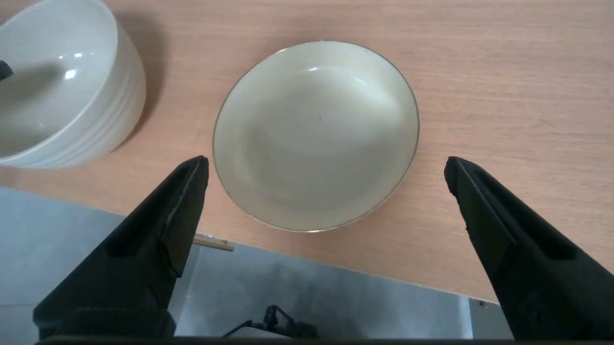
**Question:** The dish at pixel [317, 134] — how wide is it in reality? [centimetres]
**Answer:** 14.7 cm

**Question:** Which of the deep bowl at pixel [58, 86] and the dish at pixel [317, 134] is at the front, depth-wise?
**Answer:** the dish

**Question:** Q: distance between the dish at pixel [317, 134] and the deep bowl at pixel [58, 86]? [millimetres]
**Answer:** 249 mm

